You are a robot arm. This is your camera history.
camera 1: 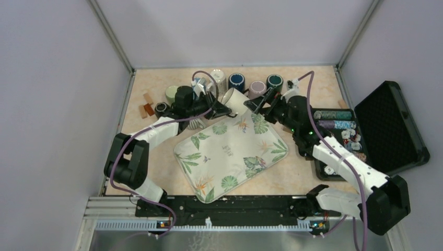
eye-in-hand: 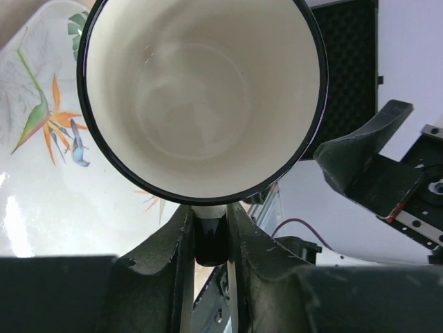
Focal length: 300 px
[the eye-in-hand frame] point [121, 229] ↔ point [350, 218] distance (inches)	27
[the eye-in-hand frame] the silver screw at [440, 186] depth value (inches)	10
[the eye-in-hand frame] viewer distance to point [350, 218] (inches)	33
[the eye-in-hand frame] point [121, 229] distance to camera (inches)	13
